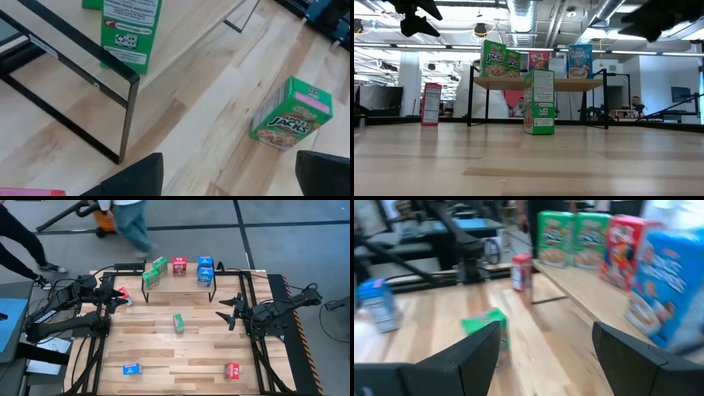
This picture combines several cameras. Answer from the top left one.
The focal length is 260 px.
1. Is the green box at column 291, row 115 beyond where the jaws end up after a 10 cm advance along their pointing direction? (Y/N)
Y
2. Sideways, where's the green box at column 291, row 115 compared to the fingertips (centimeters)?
right by 11.3 cm
